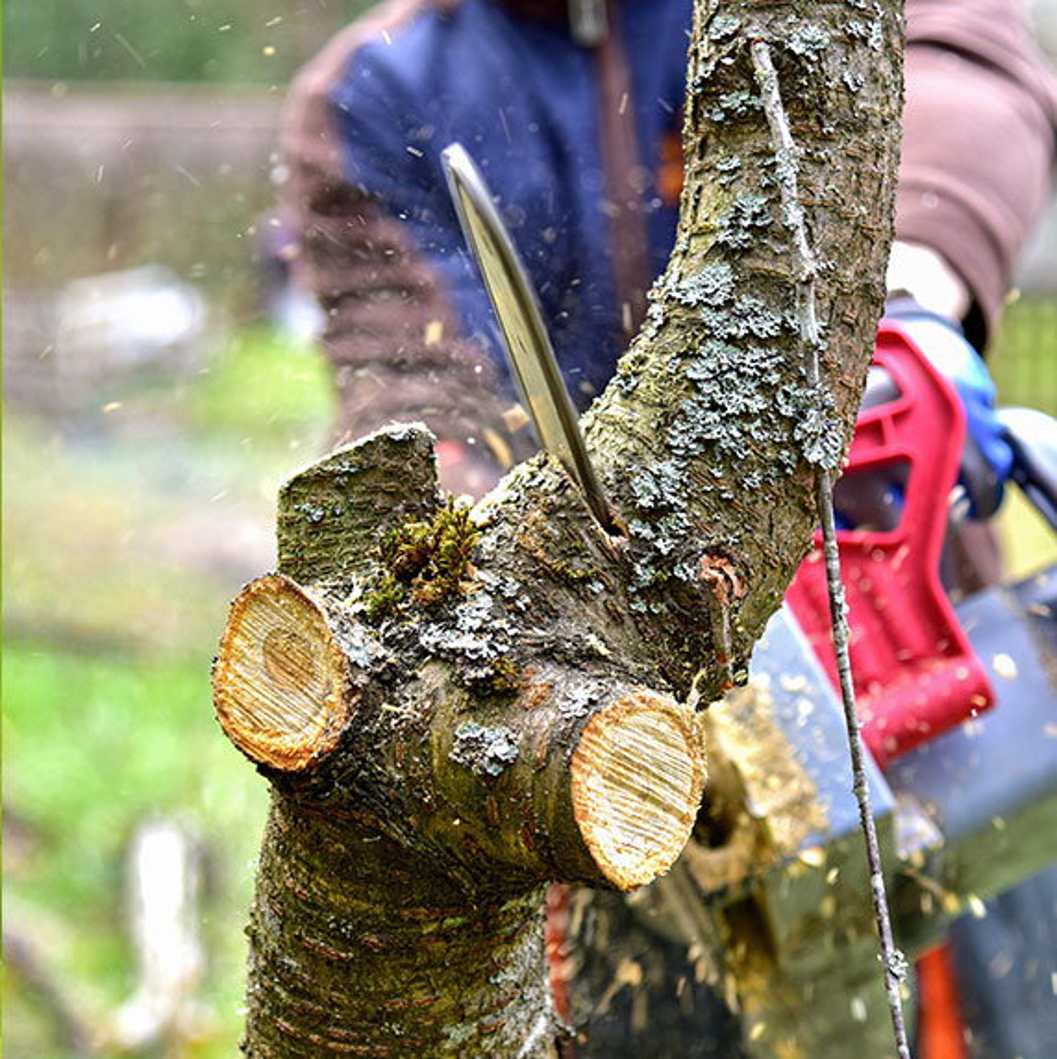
So how far away from us is the chainsaw seen at (793, 737) in this picture? Round it.
Answer:
75 centimeters.
In this image, which is closer: the cut branch end seen at (280, 676) or the red chainsaw housing seen at (900, 567)?
Answer:
The cut branch end.
Determine the distance from the jacket sleeve seen at (387, 265) to the red chainsaw housing seen at (900, 567). Round it.
Answer:
41 centimeters.
how big is the cut branch end seen at (280, 676) lengthwise
Round it.
Answer:
6 centimeters.
